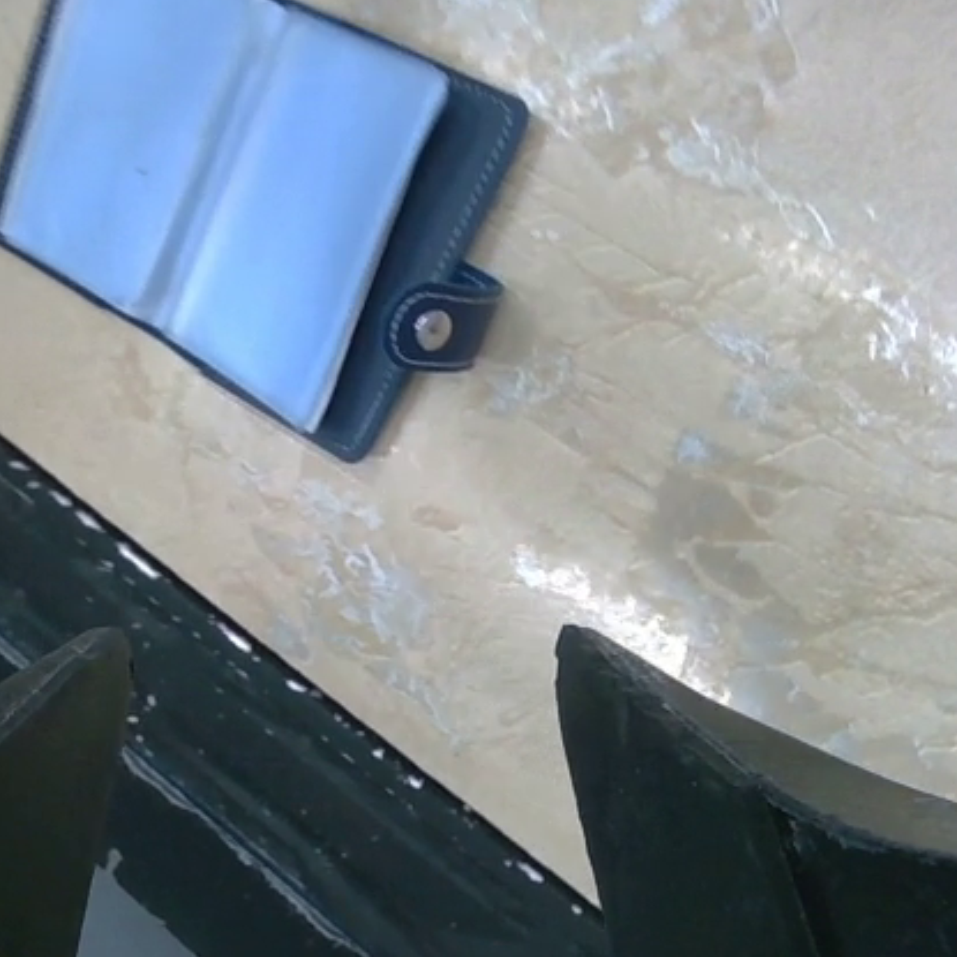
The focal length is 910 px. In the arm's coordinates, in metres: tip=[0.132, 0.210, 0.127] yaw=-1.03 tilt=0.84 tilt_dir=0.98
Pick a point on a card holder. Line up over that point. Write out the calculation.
Card holder: at (247, 174)
Where the gripper would land: (515, 554)
Offset right in the image ≈ -0.072 m
Offset up in the image ≈ 0.104 m
Image right, in the arm's axes = (cos(yaw), sin(yaw)) = (cos(-1.03), sin(-1.03)) = (0.515, -0.857)
Image up, in the arm's axes = (-sin(yaw), cos(yaw)) = (0.857, 0.515)
Move = offset right × image right + offset up × image up = -0.072 × (0.515, -0.857) + 0.104 × (0.857, 0.515) = (0.052, 0.115) m
Target = tip + move = (0.132, 0.210) + (0.052, 0.115) = (0.184, 0.325) m
Distance to move = √(0.052² + 0.115²) = 0.126 m
Lined up before moving (within 0.02 m)? 0.126 ≥ 0.02, so no
